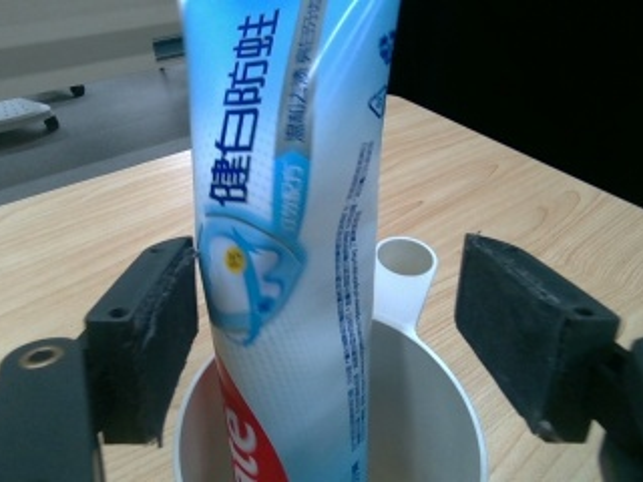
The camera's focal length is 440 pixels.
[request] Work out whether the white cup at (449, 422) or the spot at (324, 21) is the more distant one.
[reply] The white cup at (449, 422).
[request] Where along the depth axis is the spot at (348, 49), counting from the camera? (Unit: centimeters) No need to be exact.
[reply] Estimated at 9 cm.
